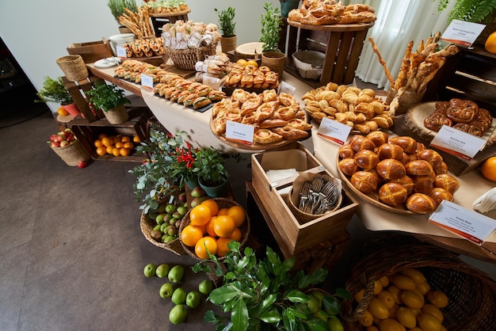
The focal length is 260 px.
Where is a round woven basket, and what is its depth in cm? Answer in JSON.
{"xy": [221, 205], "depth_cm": 113.5}
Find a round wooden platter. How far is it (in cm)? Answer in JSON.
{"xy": [254, 145], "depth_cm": 90.2}
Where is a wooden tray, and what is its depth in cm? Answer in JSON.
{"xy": [372, 195], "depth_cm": 71.3}
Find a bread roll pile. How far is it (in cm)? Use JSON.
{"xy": [398, 171], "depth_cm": 68.3}
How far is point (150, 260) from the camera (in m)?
1.326
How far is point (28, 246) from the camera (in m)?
1.420
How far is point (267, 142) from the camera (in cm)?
88.6
